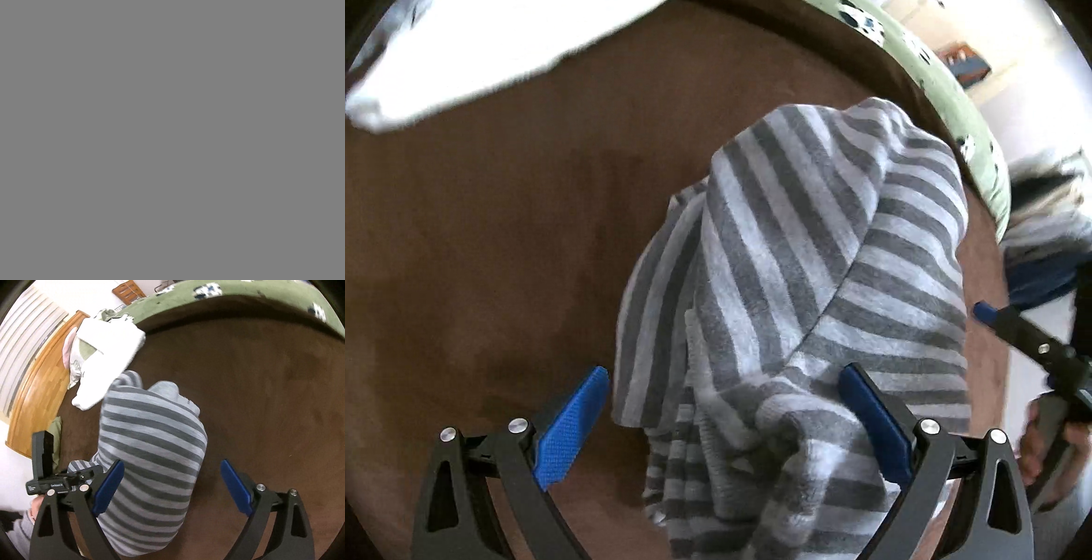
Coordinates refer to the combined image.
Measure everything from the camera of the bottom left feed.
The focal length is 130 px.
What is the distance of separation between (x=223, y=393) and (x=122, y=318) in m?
0.618

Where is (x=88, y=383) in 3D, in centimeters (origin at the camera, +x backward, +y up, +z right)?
(-55.1, 20.3, -41.5)

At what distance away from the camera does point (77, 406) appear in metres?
0.556

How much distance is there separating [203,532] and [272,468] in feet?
0.504

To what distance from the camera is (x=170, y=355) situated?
0.363 m

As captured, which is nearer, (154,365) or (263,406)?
(263,406)

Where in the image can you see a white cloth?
[108, 353]

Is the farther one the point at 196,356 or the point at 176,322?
the point at 176,322

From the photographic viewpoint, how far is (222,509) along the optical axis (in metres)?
0.169

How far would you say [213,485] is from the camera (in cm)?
19.3

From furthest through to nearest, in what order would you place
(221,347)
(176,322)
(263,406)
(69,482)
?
(176,322) → (221,347) → (263,406) → (69,482)

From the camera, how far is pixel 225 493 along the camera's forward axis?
178 mm

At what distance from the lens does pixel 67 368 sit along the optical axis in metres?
0.761

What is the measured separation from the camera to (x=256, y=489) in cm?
6.6

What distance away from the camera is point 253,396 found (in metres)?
0.212

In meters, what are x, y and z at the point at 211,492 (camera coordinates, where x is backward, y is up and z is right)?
(-0.189, -0.113, 0.065)

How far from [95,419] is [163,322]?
17.63 inches

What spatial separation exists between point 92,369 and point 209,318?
581mm
